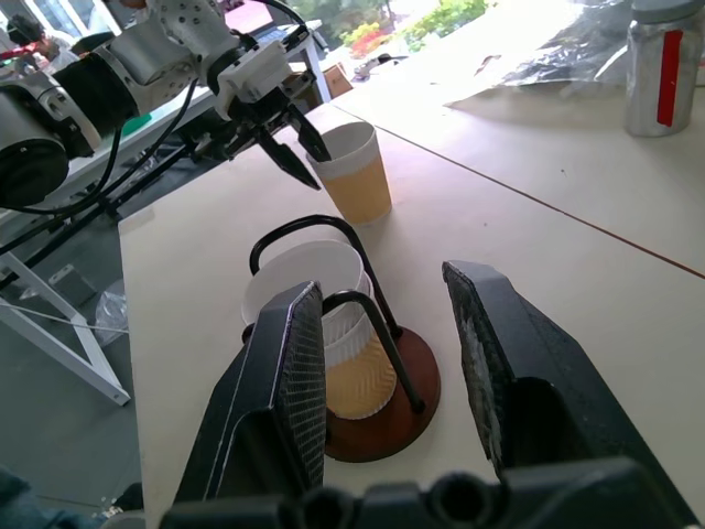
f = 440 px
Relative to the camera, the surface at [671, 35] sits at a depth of 34.2 centimeters.
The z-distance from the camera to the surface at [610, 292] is 30.5 centimeters.
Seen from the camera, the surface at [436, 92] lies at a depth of 64.0 centimeters.
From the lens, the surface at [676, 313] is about 28.0 centimeters away.
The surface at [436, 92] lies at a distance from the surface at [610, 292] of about 43.6 centimeters.
